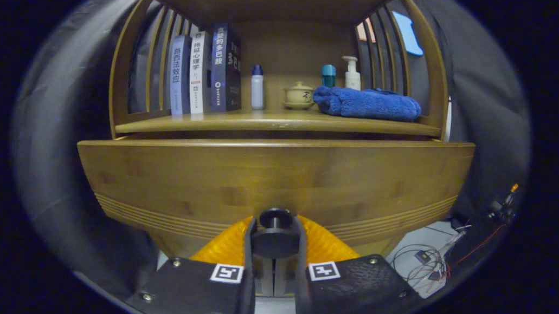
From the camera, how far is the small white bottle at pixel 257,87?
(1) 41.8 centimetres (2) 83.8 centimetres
1
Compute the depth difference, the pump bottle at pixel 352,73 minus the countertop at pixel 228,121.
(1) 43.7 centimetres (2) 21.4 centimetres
2
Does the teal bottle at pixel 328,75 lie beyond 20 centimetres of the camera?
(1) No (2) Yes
2
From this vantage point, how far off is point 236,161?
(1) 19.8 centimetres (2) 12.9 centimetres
2
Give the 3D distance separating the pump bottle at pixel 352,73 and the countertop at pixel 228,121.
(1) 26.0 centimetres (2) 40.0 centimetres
2
